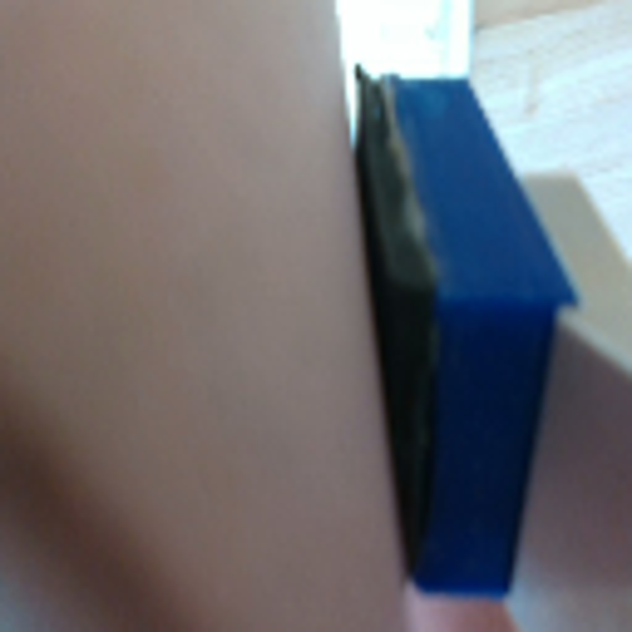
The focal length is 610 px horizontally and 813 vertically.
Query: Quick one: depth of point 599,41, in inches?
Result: 12 inches
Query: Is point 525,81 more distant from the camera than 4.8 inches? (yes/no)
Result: Yes
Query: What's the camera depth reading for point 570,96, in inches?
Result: 12 inches
